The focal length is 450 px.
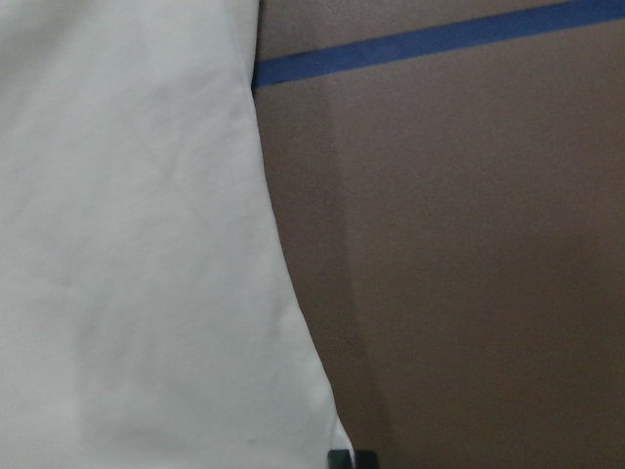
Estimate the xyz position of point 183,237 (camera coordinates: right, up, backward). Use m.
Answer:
(-0.049, -0.002, -0.171)

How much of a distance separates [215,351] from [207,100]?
0.314 feet

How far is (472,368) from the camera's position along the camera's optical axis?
16.5cm

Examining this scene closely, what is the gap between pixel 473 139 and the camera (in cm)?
17.0

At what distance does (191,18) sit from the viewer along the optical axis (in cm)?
17.7

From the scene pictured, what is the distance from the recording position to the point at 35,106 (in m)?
0.17

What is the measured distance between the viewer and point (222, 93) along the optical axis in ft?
0.57

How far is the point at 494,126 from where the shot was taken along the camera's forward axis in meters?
0.17

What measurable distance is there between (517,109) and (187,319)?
0.15 metres

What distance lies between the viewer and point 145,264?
171mm

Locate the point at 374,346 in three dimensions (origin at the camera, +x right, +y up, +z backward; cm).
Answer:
(2.2, -4.2, -16.7)

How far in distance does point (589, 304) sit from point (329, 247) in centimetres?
9.6

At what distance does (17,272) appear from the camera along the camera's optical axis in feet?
0.57

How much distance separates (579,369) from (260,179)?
0.14 m

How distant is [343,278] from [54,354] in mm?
114

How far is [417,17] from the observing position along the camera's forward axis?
0.570 ft

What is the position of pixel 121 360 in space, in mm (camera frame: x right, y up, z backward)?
(-72, -48, -170)

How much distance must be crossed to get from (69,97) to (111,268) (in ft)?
0.23
